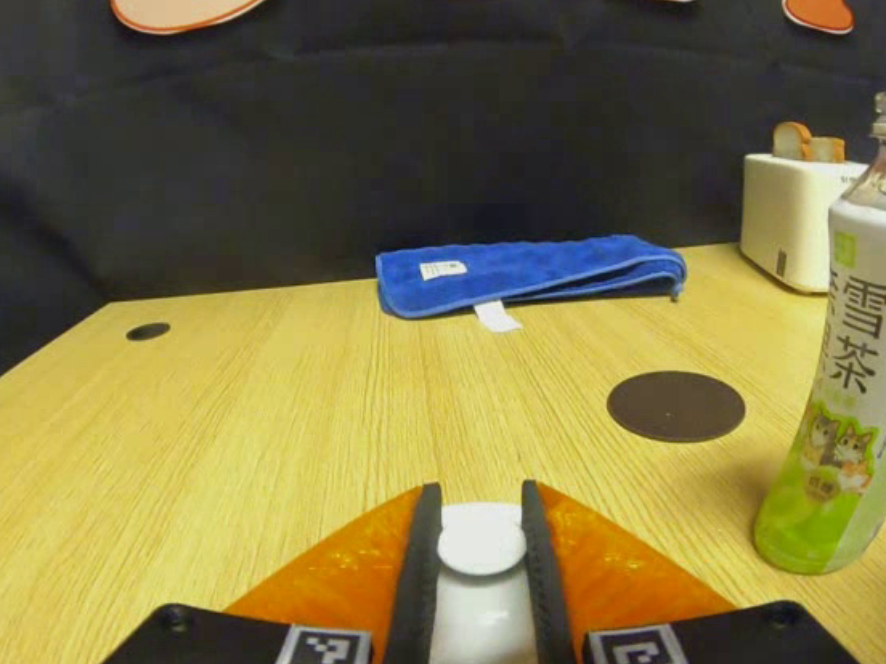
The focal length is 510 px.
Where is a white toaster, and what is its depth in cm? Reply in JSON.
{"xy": [790, 214], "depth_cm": 49.1}
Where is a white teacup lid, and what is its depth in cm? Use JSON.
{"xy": [483, 639], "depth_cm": 8.5}
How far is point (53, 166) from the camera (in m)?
0.526
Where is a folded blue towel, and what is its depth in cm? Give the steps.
Position in the image: (527, 273)
Edges: (379, 285), (682, 260)
Span in the image = √((682 − 379)² + (285 − 260)²) = 304 px
Actual span ≈ 35.2 cm
Distance = focal length × actual span / span in the image = 510 × 35.2 / 304 = 59.1 cm
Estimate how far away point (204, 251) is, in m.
0.634
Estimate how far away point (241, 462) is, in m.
0.292
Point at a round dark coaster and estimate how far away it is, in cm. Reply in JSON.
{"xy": [676, 406], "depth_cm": 32.9}
